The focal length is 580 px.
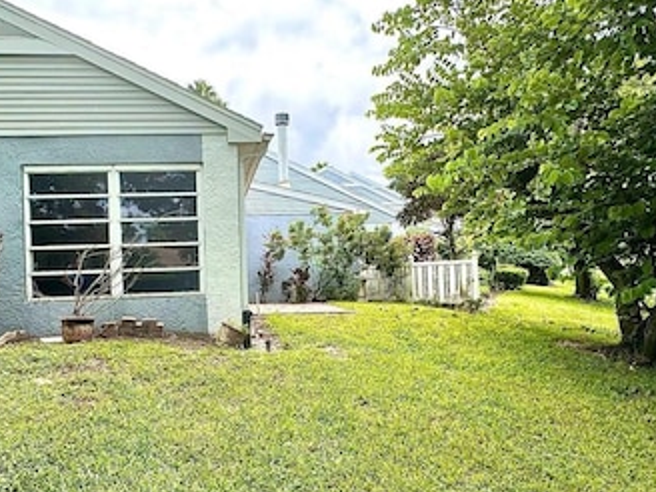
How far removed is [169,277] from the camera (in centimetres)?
799

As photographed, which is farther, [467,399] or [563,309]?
[563,309]

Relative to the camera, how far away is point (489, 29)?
24.7 ft

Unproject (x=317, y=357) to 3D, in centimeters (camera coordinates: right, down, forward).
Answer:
(-16, 130, 670)

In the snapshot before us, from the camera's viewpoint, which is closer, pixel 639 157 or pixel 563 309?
pixel 639 157

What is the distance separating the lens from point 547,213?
7483mm

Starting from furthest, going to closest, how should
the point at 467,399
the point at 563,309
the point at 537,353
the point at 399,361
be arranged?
the point at 563,309, the point at 537,353, the point at 399,361, the point at 467,399

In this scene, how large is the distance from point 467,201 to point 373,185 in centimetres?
2134

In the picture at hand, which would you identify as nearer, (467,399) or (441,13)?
(467,399)

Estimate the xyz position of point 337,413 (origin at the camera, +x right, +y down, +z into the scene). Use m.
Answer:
(0.05, 1.40, 4.81)

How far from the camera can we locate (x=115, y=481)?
3.30 metres

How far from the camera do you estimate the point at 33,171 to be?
7482 millimetres

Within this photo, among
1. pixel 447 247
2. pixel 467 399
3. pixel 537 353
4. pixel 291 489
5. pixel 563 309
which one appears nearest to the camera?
pixel 291 489

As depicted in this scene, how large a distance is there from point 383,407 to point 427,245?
1229 cm

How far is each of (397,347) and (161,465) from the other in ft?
15.2

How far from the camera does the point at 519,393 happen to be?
5.93m

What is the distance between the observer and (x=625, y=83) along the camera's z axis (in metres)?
6.86

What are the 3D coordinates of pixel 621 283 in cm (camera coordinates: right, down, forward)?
(390, 53, 835)

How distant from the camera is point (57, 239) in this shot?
7.61 metres

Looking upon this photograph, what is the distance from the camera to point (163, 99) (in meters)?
7.86

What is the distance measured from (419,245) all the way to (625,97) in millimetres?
10657

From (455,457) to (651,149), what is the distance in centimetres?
373

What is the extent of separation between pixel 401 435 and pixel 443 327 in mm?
5566
